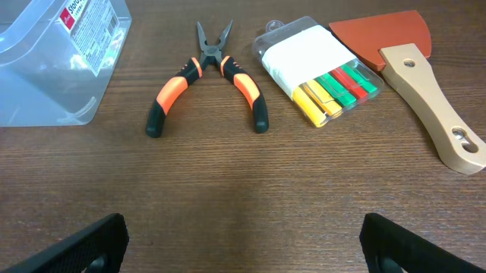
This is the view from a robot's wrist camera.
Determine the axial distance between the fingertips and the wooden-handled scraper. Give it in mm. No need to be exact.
Roughly 157 millimetres.
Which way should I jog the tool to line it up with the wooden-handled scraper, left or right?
Right.
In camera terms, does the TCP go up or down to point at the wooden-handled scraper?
Up.
